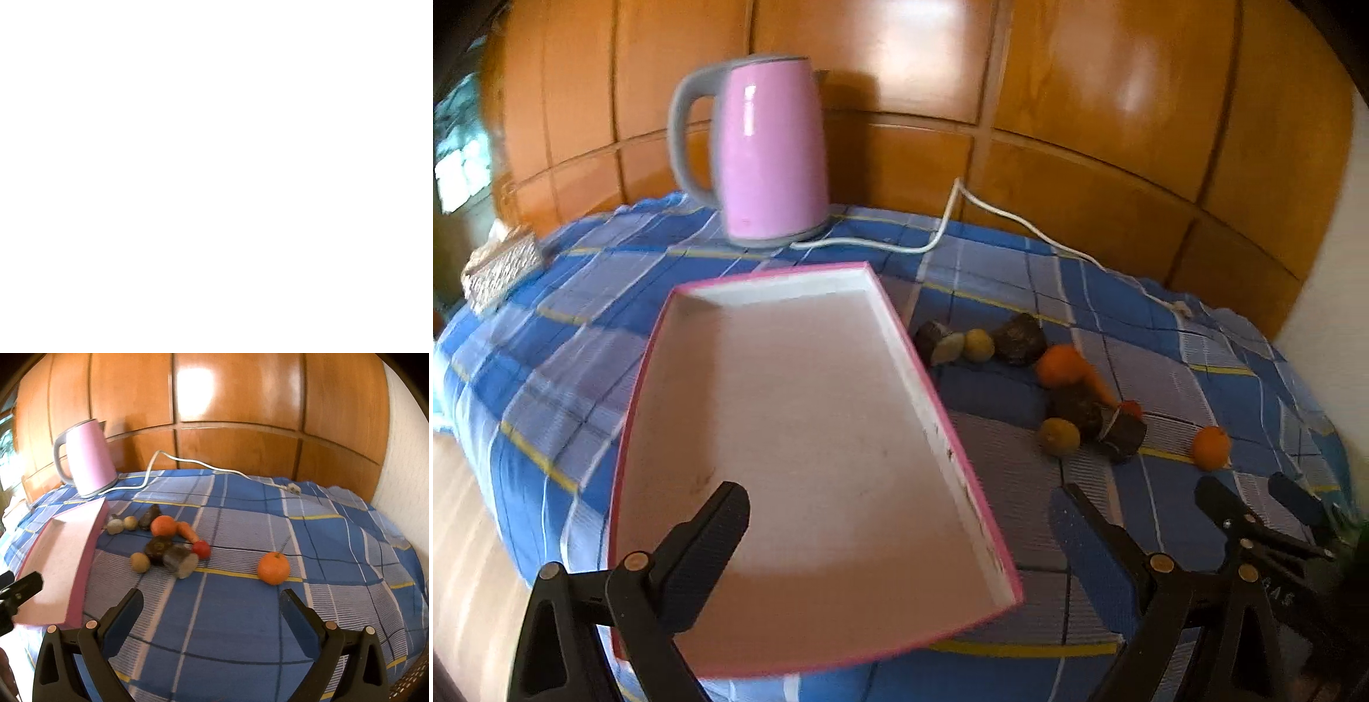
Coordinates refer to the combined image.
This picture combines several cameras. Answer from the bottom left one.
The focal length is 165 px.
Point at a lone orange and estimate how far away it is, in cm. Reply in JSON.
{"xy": [274, 568], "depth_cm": 17.6}
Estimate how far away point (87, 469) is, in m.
0.345
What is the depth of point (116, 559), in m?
0.217
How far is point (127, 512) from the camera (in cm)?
31.3
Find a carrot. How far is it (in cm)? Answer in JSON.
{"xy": [188, 531], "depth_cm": 24.7}
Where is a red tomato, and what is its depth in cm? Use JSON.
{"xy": [202, 548], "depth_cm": 21.4}
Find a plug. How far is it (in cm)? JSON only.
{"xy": [294, 488], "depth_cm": 36.2}
